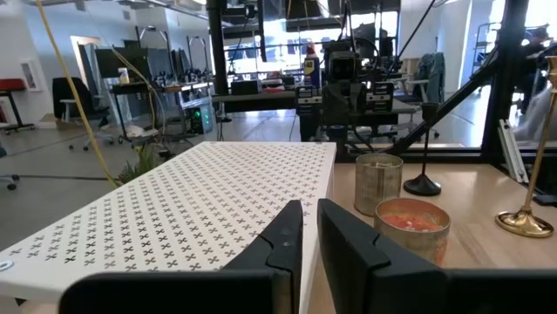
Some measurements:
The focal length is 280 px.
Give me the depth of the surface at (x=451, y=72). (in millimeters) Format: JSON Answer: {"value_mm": 3824}
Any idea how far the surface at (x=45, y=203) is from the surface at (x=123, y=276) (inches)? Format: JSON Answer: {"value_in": 125.5}
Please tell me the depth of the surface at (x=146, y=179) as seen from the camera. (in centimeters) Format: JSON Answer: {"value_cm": 31.7}
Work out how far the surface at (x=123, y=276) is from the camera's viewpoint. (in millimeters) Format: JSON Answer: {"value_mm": 36}
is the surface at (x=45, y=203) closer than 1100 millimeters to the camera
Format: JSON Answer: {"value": false}
